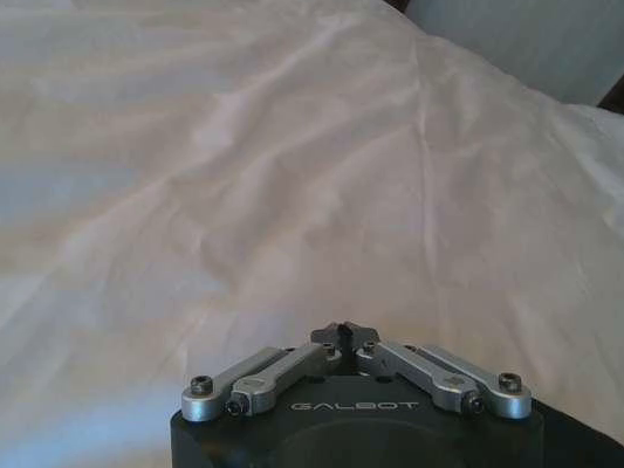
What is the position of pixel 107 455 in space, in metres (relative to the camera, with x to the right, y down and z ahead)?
(-0.075, 0.081, 0.168)

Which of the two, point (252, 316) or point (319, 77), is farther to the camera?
point (319, 77)

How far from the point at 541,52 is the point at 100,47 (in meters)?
3.312

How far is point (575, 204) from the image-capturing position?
624mm

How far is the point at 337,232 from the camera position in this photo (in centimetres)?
33.0

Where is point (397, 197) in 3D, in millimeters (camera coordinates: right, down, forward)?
(76, -33, 409)

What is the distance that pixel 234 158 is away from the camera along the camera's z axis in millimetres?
353

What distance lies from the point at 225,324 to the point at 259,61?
386 millimetres

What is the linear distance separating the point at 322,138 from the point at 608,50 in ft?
11.044

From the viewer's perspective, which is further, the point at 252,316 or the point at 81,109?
the point at 81,109

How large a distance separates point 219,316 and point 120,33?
321mm

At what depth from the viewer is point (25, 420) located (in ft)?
0.544

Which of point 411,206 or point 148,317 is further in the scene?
point 411,206

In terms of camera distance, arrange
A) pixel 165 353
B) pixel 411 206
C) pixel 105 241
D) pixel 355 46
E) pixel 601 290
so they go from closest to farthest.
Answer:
pixel 165 353 < pixel 105 241 < pixel 411 206 < pixel 601 290 < pixel 355 46

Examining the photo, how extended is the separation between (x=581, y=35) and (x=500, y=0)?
580mm

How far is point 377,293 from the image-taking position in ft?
0.977

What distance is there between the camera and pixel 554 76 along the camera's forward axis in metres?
3.097

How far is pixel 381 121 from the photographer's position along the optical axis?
534mm

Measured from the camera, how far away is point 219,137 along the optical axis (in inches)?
14.51

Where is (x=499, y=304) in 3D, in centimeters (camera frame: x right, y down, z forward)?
(14.6, 5.5, 35.8)

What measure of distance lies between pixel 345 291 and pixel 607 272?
0.366 meters

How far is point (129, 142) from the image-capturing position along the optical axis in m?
0.316

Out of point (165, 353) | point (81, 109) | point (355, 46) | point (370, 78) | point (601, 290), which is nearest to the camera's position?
point (165, 353)
